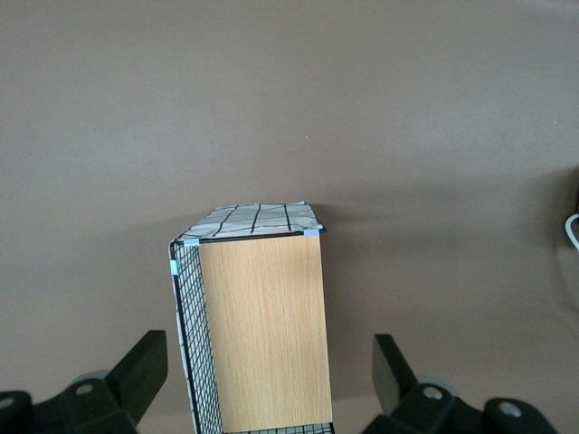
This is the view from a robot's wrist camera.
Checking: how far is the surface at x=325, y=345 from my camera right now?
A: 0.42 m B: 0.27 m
A

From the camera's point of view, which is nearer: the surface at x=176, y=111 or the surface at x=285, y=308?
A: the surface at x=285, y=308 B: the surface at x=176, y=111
A

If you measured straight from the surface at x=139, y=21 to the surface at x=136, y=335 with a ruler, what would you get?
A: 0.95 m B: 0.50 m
B

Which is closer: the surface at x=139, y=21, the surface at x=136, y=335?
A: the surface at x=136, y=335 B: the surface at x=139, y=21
B

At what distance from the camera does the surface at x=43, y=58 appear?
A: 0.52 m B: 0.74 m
A

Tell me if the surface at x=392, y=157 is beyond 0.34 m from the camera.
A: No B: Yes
B

